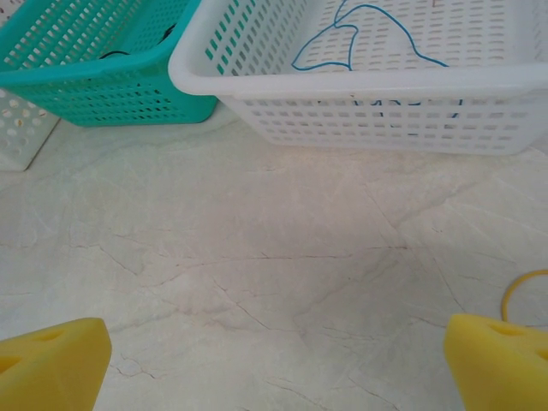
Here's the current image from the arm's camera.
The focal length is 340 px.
According to the wrist camera, the white basket at pixel <484, 104> sits relative to the claw's center line at 4.4 cm up.
For the fingers to line up with the white basket at pixel <484, 104>, the hand should shift 10.9 cm to the right.
Ignoring sideways offset, the white basket at pixel <484, 104> is ahead of the fingertips along the gripper's axis by 11.1 cm.
